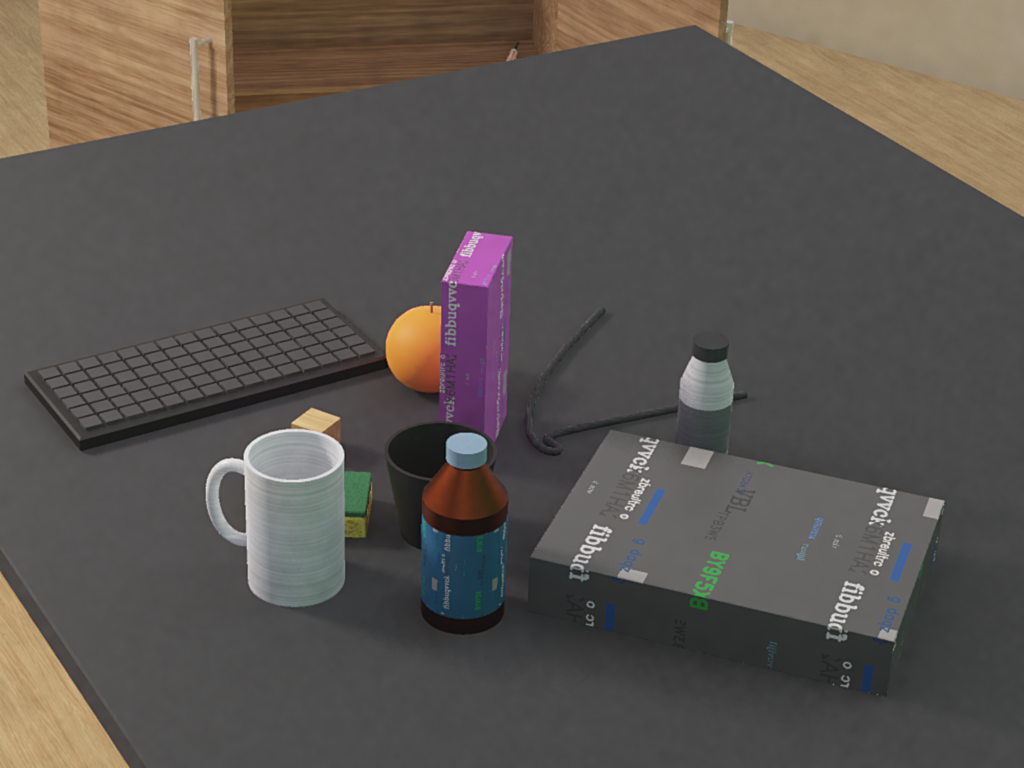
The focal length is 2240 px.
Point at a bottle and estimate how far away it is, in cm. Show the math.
Position in the image: (464, 541)
Opposite edges: (462, 634), (466, 433)
Span in the image = √((466 − 462)² + (634 − 433)²) = 201 px
Actual span ≈ 16.0 cm
Distance from the camera = focal length × actual span / span in the image = 2240 × 16.0 / 201 = 178.3 cm
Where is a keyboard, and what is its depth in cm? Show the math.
Position in the image: (203, 373)
Opposite edges: (49, 412), (363, 334)
Span in the image = √((363 − 49)² + (412 − 334)²) = 324 px
Actual span ≈ 30.1 cm
Distance from the camera = focal length × actual span / span in the image = 2240 × 30.1 / 324 = 208.1 cm
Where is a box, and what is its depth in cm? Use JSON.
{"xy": [476, 333], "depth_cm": 184.1}
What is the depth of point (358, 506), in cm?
180.5
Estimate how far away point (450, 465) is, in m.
1.659
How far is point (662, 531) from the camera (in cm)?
174.2
